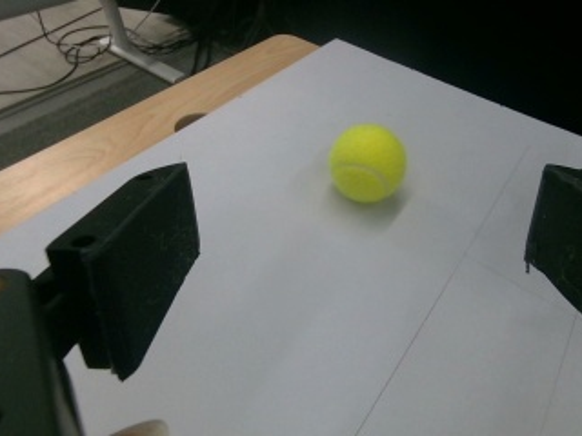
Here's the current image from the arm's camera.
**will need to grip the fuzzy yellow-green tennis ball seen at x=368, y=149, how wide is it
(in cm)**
approx. 6.1 cm

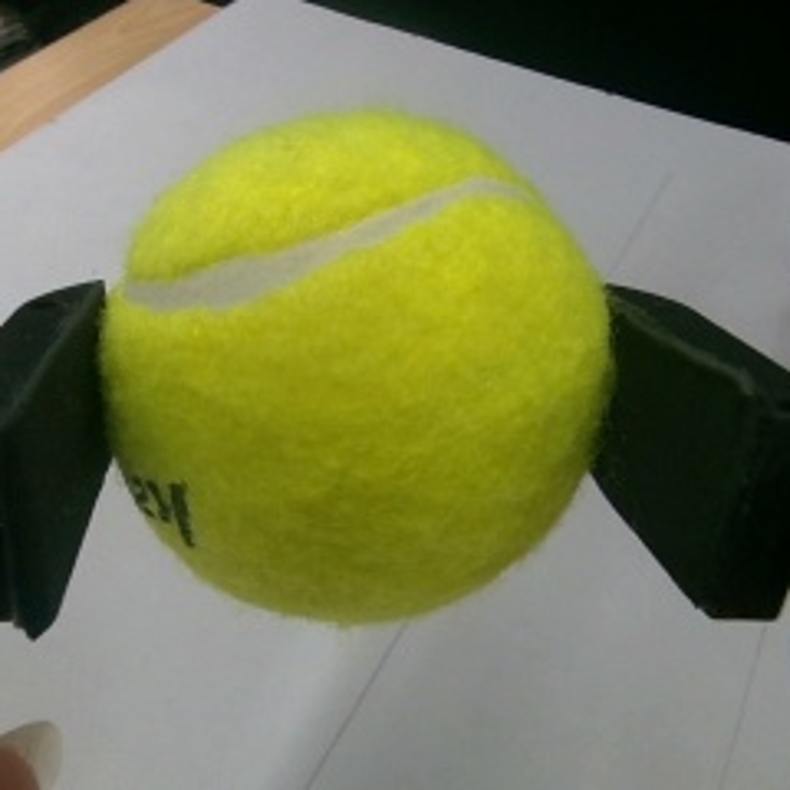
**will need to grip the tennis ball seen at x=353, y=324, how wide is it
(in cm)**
approx. 6.6 cm

